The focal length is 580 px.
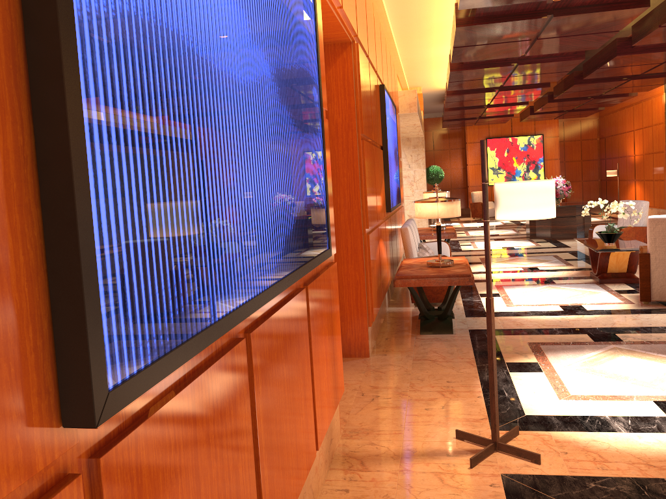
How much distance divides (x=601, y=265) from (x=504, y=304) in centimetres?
180

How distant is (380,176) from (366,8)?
5.49 ft

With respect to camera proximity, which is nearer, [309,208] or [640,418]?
[309,208]

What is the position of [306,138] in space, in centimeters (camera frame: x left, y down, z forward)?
(11, -37, 240)

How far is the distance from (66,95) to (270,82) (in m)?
1.13

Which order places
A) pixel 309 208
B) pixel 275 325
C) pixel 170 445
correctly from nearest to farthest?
pixel 170 445 < pixel 275 325 < pixel 309 208

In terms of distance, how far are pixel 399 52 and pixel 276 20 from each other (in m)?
10.6

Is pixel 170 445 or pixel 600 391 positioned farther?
pixel 600 391

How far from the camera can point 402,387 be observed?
4.12 m

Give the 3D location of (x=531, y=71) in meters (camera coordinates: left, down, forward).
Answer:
(-3.50, -2.74, 10.17)

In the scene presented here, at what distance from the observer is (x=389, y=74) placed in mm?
8204

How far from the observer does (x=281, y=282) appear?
1.89 m

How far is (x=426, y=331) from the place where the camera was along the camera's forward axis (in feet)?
18.1

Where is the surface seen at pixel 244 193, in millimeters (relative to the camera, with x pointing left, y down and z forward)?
(244, -91, 1587)

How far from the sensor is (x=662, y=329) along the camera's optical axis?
204 inches

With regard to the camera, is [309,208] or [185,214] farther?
[309,208]

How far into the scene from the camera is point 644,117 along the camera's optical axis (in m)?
17.4

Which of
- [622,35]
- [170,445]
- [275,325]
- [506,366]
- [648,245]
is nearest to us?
[170,445]

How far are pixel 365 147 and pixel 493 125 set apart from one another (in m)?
17.2

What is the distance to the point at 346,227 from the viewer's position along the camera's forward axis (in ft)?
15.9

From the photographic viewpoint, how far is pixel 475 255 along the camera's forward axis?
35.9 feet

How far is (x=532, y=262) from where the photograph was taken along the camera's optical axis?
9564 millimetres

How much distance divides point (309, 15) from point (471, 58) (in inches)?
266
